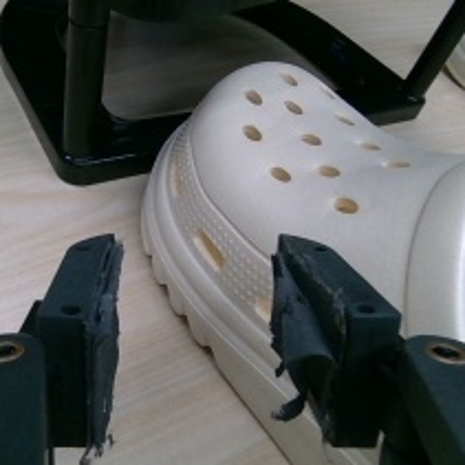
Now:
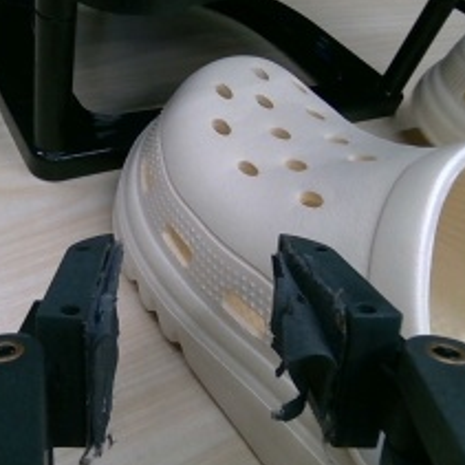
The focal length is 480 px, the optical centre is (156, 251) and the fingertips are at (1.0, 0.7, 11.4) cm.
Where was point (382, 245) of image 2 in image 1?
[420, 252]
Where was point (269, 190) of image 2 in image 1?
[302, 196]
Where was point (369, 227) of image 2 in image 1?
[406, 234]
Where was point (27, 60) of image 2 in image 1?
[53, 66]
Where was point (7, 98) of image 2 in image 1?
[34, 103]
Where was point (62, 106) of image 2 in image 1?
[92, 112]
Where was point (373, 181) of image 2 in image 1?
[409, 188]
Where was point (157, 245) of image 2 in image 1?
[188, 250]
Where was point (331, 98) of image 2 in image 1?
[356, 102]
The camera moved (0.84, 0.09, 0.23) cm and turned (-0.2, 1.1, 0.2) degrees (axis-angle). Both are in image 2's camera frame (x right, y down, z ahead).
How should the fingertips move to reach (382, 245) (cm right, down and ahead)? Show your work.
Same point in image 1: (420, 252)
Lens distortion: small
Corrected for the turn = (420, 252) rotated by (0.2, -1.1, -0.2) degrees = (408, 249)
Parallax in x = 408 - 382 = 26 px
Pixels from centre = 408 - 156 = 252 px
Depth = (focal length · move right - pixels from centre · move ahead) / parallax = (480 · 0.84 - 252 · 0.23) / 26 = (403.2 - 57.96) / 26 = 345.24 / 26 = 13.3 cm
Right of the camera = (x - centre x) · depth / focal length = (382 - 156) · 13.3 / 480 = 6.3 cm
Down from the camera = (y - centre y) · depth / focal length = (245 - 251) · 13.3 / 480 = -0.2 cm
Offset = (right, down, depth) - fingertips = (6.3, -0.2, 13.3) - (1.0, 0.7, 11.4) = (5.3, -0.9, 1.9) cm
Would closing now pinch that exact spot? no
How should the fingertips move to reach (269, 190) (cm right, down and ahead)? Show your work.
Same point in image 1: (302, 196)
Lens distortion: small
Corrected for the turn = (302, 196) rotated by (0.2, -1.1, -0.2) degrees = (292, 194)
Parallax in x = 292 - 269 = 23 px
Pixels from centre = 292 - 156 = 136 px
Depth = (focal length · move right - pixels from centre · move ahead) / parallax = (480 · 0.84 - 136 · 0.23) / 23 = (403.2 - 31.28) / 23 = 371.92 / 23 = 16.2 cm
Right of the camera = (x - centre x) · depth / focal length = (269 - 156) · 16.2 / 480 = 3.8 cm
Down from the camera = (y - centre y) · depth / focal length = (190 - 251) · 16.2 / 480 = -2.1 cm
Offset = (right, down, depth) - fingertips = (3.8, -2.1, 16.2) - (1.0, 0.7, 11.4) = (2.8, -2.8, 4.8) cm
Would closing now pinch that exact spot? no
